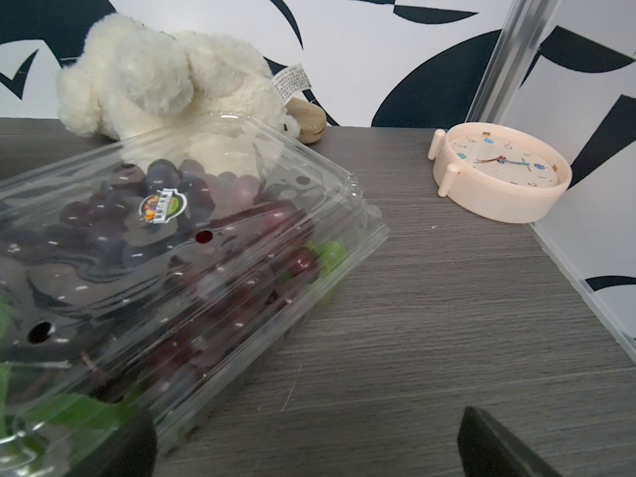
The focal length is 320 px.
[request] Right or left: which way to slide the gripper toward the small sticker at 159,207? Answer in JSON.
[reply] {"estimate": "left"}
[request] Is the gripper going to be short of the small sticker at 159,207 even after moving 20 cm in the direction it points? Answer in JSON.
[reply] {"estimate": false}
